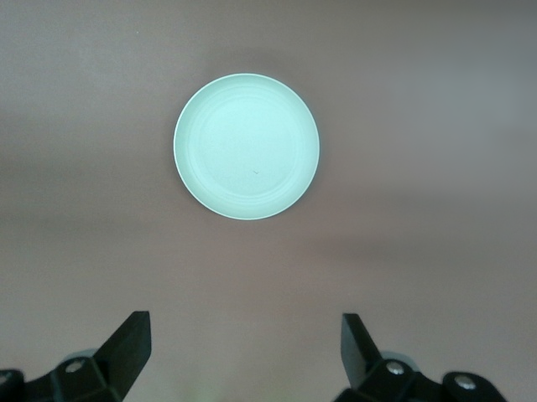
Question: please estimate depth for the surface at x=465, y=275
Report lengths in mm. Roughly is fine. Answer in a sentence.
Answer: I'd estimate 573 millimetres.

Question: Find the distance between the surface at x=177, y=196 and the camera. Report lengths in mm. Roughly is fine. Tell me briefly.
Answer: Roughly 545 millimetres.

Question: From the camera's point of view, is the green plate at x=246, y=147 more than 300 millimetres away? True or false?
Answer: True.

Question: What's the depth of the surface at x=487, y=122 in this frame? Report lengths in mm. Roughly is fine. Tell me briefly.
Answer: 518 millimetres or so.

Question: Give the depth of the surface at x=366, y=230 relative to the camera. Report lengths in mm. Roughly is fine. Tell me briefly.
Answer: Estimated at 555 millimetres.

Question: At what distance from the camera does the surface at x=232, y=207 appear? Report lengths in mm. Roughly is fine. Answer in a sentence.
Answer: The camera is 538 millimetres from the surface at x=232, y=207.

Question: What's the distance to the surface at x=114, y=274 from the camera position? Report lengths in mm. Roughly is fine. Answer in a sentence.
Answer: It's about 576 millimetres away.

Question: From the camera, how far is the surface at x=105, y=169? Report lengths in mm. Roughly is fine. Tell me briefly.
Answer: Roughly 534 millimetres from the viewpoint.

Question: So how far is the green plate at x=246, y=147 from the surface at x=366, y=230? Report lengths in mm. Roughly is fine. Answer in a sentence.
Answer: The distance is about 246 millimetres.

